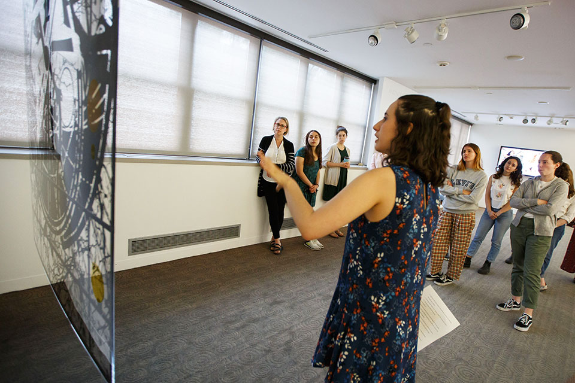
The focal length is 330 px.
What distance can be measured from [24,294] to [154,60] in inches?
85.1

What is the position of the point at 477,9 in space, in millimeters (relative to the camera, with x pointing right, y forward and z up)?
(1494, 2629, 1432)

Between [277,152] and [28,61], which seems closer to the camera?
[28,61]

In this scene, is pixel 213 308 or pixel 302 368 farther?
pixel 213 308

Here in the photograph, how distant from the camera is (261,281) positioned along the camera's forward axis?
3.12 m

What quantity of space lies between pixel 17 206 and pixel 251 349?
75.6 inches

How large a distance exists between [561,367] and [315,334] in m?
1.79

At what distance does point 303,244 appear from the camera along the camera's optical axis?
4453mm

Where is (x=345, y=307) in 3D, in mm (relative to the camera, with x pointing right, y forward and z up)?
(171, 990, -344)

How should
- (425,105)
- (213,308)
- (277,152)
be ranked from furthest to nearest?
(277,152), (213,308), (425,105)

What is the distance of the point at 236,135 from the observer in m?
3.91

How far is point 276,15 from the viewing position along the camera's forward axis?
3309 mm

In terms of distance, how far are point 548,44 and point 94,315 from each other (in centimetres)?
412

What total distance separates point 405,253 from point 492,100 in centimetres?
693

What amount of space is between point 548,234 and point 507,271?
1.99 m

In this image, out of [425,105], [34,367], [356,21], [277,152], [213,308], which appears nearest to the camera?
[425,105]

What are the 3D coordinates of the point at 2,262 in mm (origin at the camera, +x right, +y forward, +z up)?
(-1995, 2332, -496)

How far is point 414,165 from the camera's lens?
0.90 m

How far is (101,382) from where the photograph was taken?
1706 mm

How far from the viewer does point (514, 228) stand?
298cm

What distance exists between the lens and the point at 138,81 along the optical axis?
9.74 feet

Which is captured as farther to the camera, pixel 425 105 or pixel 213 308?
pixel 213 308

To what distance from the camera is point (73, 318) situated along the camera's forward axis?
85 centimetres
